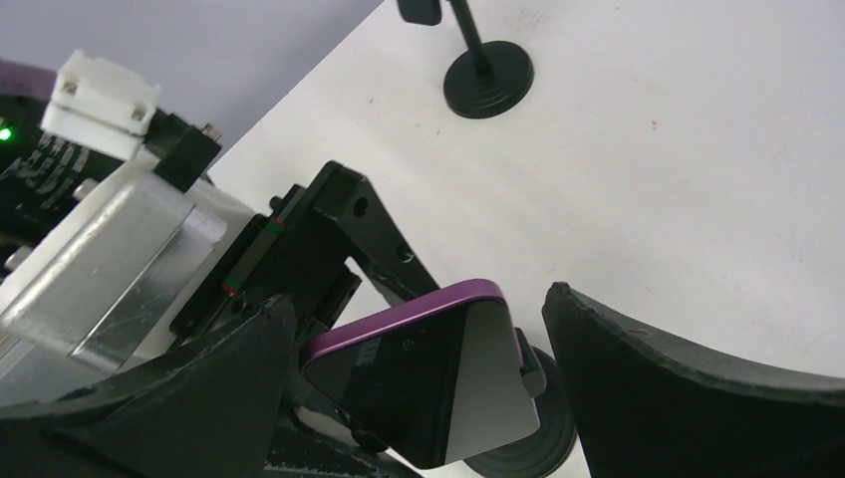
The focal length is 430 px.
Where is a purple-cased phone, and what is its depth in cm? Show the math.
Position in the image: (476, 289)
Edges: (302, 350), (498, 288)
Span in the image = √((498 − 302)² + (350 − 288)²) = 206 px
Real span ≈ 7.2 cm
Depth = focal length × real span / span in the image = 430 × 7.2 / 206 = 15.0 cm
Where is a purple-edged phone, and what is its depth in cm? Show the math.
Position in the image: (415, 367)
Edges: (345, 412), (518, 350)
Span in the image = √((518 − 345)² + (412 − 350)²) = 184 px
Real span ≈ 7.1 cm
Depth = focal length × real span / span in the image = 430 × 7.1 / 184 = 16.6 cm
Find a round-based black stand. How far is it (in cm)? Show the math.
Position in the image: (482, 92)
Edges: (447, 99), (530, 60)
Span in the image = √((530 − 447)² + (99 − 60)²) = 92 px
Real span ≈ 10.9 cm
Depth = focal length × real span / span in the image = 430 × 10.9 / 92 = 50.9 cm
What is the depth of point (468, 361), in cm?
16.3
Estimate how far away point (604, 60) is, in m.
0.482
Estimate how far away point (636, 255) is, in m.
0.379
